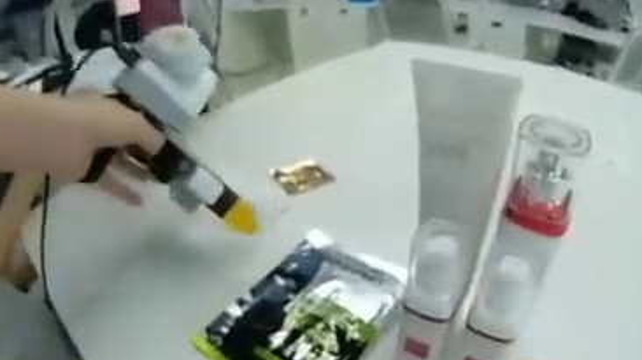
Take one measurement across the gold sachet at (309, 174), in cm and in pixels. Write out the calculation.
Actual span ~ 6.5 cm
Edge pixels: (278, 183), (327, 170)
Span in pixels = sqrt((327 - 278)**2 + (183 - 170)**2) = 51 px
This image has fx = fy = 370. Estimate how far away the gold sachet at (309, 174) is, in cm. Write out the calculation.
Depth = focal length * actual span / span in pixels = 370 * 6.5 / 51 = 47.2 cm
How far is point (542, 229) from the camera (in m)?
0.159
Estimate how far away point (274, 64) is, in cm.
335.5
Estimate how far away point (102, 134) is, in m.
0.237
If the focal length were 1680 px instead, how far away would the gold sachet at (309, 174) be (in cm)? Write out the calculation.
Depth = focal length * actual span / span in pixels = 1680 * 6.5 / 51 = 214.1 cm
